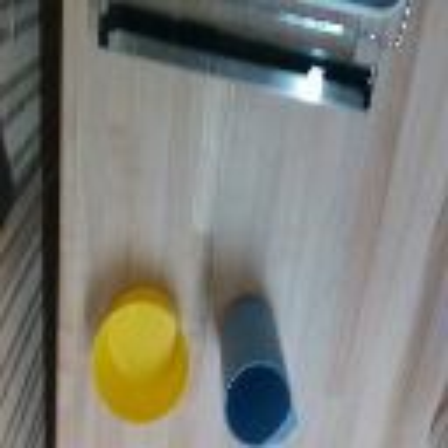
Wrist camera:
need width of the yellow bowl
No need to be exact. 11 centimetres
